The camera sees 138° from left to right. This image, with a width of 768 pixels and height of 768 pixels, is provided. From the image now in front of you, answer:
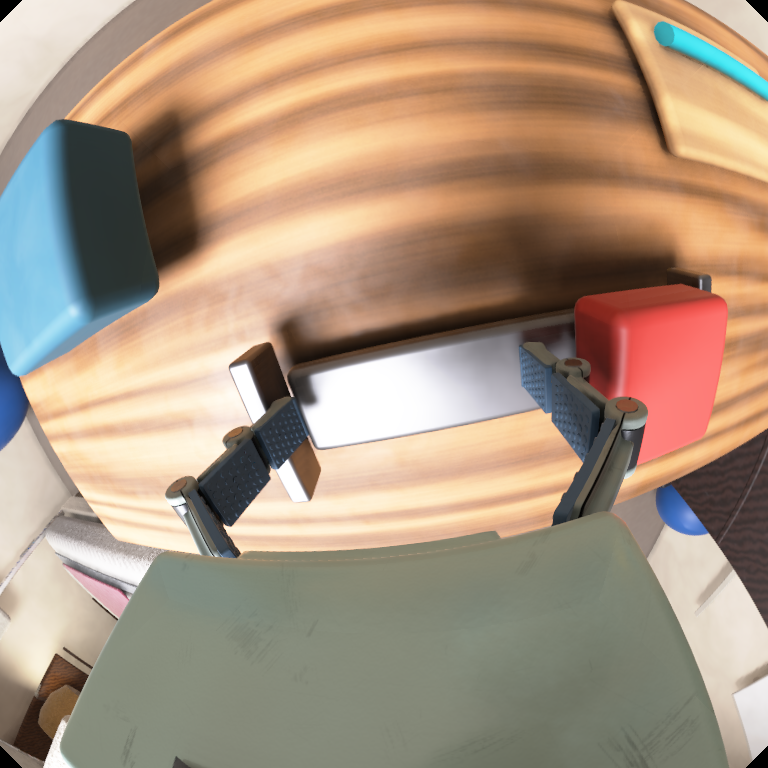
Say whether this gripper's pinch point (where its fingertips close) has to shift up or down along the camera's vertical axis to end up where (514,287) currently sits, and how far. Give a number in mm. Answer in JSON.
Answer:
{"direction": "up", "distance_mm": 64}

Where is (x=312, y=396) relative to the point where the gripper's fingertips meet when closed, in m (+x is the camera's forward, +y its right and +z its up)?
(0.017, -0.050, -0.004)

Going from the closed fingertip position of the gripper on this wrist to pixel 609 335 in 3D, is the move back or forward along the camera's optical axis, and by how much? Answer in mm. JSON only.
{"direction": "back", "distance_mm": 60}

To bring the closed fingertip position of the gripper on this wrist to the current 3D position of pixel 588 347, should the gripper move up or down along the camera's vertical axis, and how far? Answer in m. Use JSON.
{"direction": "up", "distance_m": 0.022}

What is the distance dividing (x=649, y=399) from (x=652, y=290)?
0.059 m

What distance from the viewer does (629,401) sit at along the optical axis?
84 mm

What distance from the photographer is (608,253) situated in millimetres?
163

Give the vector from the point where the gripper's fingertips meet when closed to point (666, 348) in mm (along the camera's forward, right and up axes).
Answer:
(-68, 120, 20)

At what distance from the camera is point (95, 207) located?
0.093m

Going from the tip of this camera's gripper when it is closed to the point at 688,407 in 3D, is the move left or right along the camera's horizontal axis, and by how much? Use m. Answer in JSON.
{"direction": "right", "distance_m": 0.155}

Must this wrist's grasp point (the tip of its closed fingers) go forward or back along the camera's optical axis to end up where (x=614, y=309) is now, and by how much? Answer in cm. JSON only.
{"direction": "back", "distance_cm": 6.2}

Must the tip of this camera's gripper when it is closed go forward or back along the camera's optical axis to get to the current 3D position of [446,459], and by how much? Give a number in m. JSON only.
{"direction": "forward", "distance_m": 0.064}

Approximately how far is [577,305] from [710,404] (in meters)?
0.105

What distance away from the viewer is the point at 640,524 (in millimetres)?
1378

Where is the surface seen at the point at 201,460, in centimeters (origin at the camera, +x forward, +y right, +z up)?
(25.3, -16.7, -7.0)

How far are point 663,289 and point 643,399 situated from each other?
2.53 inches

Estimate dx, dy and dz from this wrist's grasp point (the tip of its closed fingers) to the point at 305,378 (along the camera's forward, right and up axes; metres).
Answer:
(0.013, -0.053, 0.007)

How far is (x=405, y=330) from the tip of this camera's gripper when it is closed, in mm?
45

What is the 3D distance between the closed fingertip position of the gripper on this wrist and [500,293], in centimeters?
8.9

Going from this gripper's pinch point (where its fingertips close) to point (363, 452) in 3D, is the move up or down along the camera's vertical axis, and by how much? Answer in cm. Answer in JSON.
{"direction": "down", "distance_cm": 4.8}
